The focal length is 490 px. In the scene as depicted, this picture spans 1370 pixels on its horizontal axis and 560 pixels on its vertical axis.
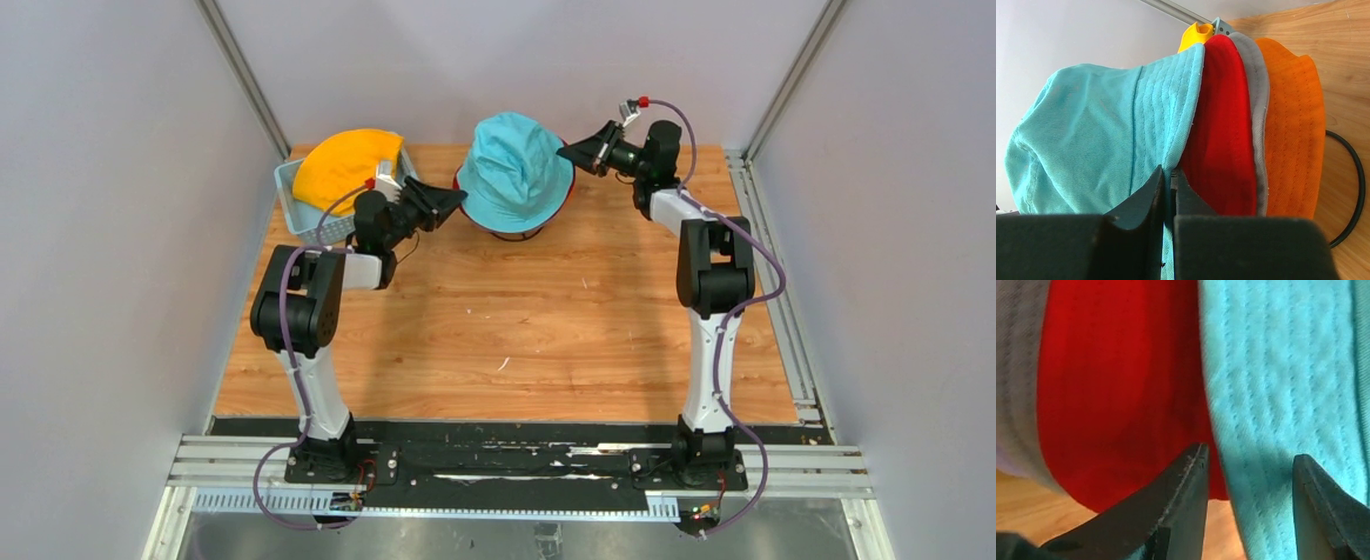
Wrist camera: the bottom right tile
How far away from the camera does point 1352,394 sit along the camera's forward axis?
5.29 inches

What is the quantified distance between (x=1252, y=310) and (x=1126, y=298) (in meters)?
0.038

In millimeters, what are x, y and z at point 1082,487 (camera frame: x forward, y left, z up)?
(165, 32, -22)

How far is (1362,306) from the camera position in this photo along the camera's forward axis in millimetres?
130

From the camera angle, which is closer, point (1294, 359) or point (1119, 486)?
point (1294, 359)

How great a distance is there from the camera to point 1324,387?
0.135 m

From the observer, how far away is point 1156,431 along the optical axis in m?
0.150

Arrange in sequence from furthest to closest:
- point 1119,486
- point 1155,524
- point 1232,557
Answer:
point 1232,557 → point 1119,486 → point 1155,524

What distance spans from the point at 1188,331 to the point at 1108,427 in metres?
0.038

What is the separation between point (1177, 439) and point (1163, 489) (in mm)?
43

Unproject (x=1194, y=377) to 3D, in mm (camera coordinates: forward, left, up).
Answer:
(143, -4, 13)

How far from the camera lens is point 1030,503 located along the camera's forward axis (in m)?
0.291

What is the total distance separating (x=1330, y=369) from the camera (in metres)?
0.134

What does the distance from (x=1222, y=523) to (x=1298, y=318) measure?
437 mm

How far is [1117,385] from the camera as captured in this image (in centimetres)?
14.7

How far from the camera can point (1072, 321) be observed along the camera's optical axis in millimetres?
145

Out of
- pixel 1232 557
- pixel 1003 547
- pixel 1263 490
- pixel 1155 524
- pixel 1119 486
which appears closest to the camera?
pixel 1003 547

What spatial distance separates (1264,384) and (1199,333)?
24 mm

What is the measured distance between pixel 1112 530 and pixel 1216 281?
0.245 ft

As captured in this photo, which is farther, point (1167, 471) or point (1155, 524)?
point (1167, 471)

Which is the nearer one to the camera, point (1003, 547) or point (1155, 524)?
point (1003, 547)

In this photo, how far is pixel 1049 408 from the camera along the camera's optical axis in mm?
152

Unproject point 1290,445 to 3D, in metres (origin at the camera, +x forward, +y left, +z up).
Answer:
(0.138, -0.031, -0.007)
